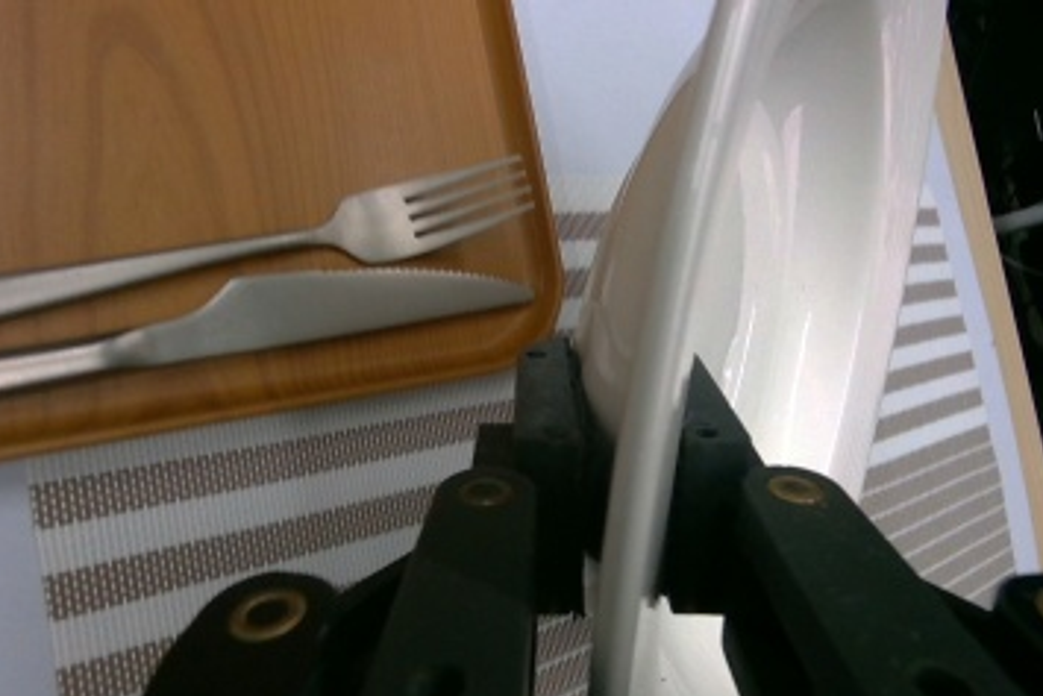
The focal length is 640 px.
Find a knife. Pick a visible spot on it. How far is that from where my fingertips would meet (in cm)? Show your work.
Where the fingertips would meet: pixel (595, 388), depth ≈ 11.2 cm
Knife: pixel (271, 312), depth ≈ 18.3 cm
Forward = object depth − fingertip depth = 18.3 − 11.2 = 7.1 cm
Right of the fingertips ≈ -8.7 cm
Down from the fingertips ≈ -1.8 cm
Total distance = √(forward² + right² + down²) = √(7.1² + (-8.7)² + (-1.8)²) = 11.4 cm
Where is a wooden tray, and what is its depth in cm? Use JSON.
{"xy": [160, 124], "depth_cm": 17.8}
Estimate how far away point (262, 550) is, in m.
0.181
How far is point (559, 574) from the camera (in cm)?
7.7
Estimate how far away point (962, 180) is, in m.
0.419
